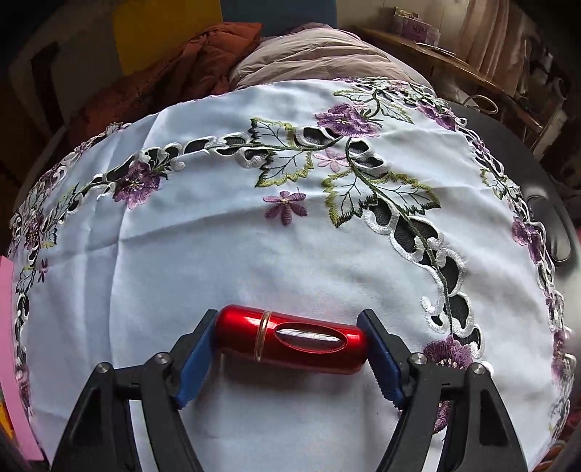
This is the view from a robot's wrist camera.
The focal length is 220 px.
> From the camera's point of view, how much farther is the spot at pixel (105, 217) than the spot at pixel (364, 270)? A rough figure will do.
1 inch.
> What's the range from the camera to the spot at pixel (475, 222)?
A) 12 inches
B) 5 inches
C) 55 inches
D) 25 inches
B
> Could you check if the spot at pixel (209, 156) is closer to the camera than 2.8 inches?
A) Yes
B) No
B
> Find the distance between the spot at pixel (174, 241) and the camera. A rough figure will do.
5 inches.
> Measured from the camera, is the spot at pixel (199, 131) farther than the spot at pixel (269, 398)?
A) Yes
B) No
A
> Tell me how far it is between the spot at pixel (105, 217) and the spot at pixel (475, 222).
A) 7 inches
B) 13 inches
B
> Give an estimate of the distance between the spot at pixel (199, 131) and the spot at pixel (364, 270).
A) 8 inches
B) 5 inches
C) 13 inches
A
